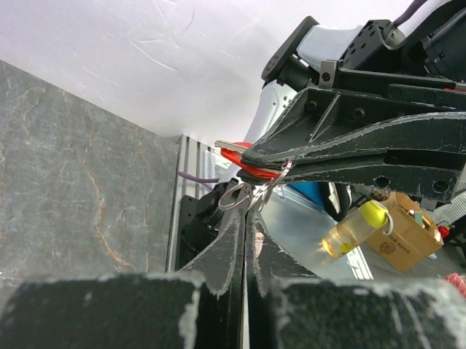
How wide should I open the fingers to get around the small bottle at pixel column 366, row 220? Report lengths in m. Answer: Approx. 0.072 m
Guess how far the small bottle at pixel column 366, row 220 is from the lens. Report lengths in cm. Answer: Approx. 73.6 cm
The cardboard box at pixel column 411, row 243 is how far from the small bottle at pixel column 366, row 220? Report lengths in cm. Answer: Approx. 235.9 cm
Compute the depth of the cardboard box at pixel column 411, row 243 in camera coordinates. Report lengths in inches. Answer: Approx. 107.9 in
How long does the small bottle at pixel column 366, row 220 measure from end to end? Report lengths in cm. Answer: Approx. 18.1 cm
